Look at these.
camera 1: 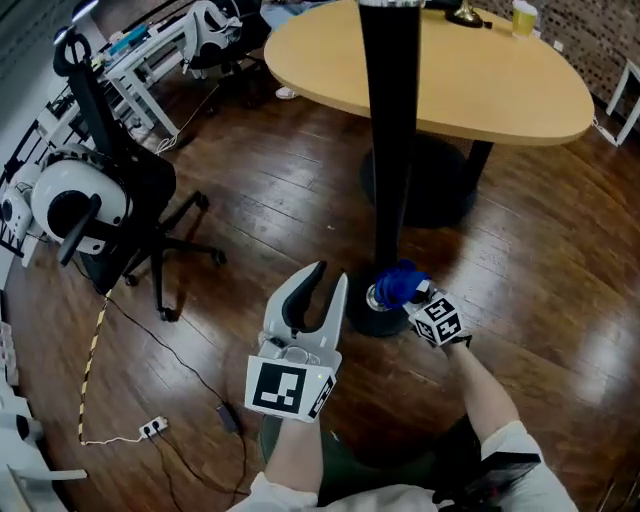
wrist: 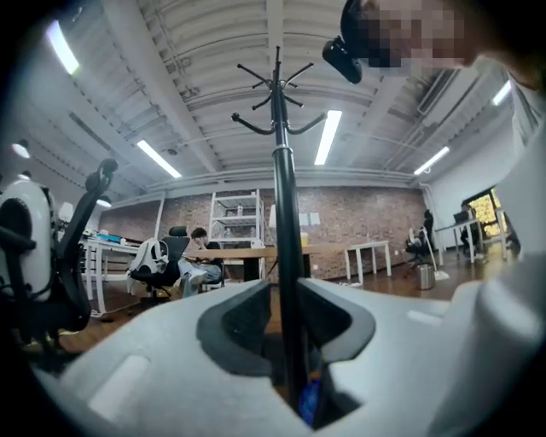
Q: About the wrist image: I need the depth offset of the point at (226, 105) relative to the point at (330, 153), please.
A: -1.03 metres
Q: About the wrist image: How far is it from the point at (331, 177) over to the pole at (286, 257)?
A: 3.25 metres
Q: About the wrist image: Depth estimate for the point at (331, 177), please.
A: 3.01 metres
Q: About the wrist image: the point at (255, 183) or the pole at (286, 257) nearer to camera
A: The pole at (286, 257)
